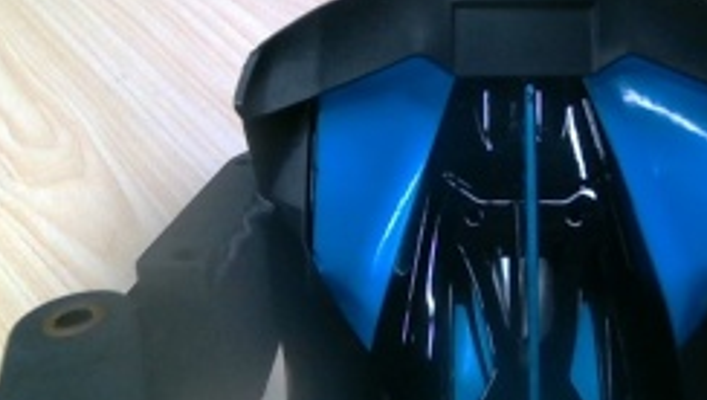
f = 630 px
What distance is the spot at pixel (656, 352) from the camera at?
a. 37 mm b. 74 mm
b. 74 mm
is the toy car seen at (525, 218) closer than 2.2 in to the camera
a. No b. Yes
a. No
